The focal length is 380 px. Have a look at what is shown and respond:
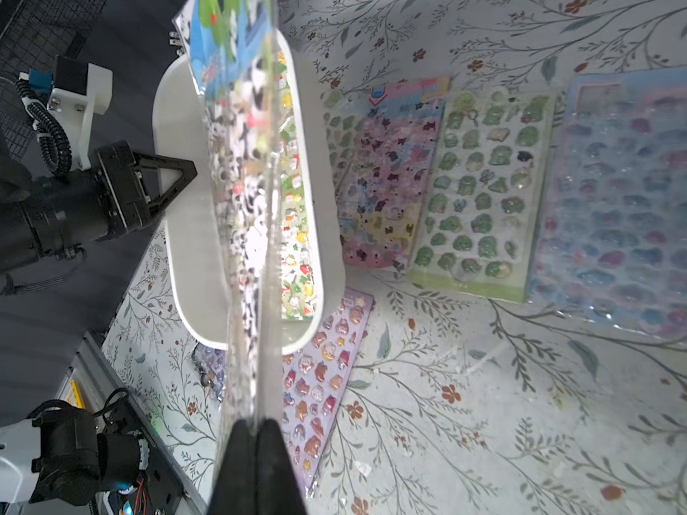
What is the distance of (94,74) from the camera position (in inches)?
10.52

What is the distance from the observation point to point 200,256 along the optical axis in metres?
0.35

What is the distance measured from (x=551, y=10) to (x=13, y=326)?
0.86 metres

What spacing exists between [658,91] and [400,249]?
0.744 ft

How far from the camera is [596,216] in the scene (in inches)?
13.48

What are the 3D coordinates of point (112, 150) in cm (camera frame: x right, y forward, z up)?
(-17.4, 24.9, 7.5)

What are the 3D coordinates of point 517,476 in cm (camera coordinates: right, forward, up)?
(11.8, 31.5, -14.4)

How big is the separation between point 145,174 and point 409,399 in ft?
1.01

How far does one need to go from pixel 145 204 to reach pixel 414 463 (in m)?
0.30

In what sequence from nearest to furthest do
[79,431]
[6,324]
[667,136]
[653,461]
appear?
[653,461] → [667,136] → [79,431] → [6,324]

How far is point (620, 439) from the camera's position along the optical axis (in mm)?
298

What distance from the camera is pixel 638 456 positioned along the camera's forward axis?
29.3 cm

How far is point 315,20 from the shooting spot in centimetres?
60.7

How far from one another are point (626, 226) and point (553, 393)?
0.13 metres

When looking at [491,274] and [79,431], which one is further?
[79,431]

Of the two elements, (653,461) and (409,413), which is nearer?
(653,461)

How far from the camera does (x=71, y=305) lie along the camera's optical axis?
62.9 centimetres

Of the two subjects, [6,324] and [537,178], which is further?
[6,324]

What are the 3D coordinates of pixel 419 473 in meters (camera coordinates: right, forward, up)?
(0.057, 0.342, -0.163)

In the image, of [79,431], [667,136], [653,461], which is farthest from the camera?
[79,431]

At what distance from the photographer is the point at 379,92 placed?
48.6 cm

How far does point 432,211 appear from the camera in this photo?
406 millimetres

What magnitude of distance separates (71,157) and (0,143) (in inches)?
2.91
